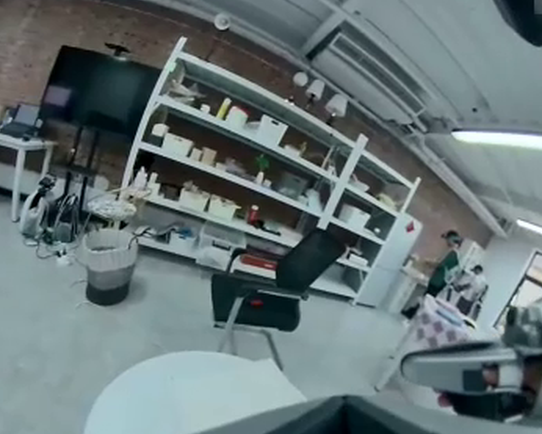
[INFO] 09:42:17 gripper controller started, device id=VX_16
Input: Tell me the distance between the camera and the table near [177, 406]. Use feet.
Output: 1.0 feet
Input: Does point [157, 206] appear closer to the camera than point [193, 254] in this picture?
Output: No
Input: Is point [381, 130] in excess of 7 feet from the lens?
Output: Yes
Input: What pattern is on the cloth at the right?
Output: It has a checkered pattern in pale and purplish squares.
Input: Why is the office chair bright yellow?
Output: It's not yellow; it's black.
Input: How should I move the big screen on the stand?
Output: Slowly, holding the stand so it doesn't tip.
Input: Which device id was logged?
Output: The logged device id is VX_16.
